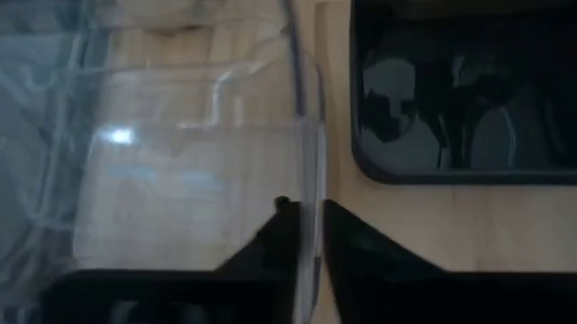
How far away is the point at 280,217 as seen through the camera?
0.087 m

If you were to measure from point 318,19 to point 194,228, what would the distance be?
25.0cm

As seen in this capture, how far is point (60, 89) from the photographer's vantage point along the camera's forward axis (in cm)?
34.3

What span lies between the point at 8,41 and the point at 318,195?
41.0 cm

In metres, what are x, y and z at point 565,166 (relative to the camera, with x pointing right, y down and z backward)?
(0.228, 0.003, -0.242)

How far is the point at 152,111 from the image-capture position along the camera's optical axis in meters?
0.325

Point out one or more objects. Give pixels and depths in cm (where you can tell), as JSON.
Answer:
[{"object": "smoky dark-grey basket", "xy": [462, 97], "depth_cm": 27.1}, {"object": "clear basket", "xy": [195, 170]}]

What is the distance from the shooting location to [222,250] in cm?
28.0

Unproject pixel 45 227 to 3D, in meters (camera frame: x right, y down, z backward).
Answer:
(-0.257, 0.070, -0.313)

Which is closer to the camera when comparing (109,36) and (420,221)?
(420,221)

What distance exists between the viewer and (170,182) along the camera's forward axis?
12.06 inches

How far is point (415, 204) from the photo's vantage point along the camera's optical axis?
25.9cm

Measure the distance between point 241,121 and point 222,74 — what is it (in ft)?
0.199

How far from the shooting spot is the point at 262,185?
0.289 metres

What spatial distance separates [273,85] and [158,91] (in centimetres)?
12.9

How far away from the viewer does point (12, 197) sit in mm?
320

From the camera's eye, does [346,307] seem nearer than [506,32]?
Yes

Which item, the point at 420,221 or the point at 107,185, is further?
the point at 107,185
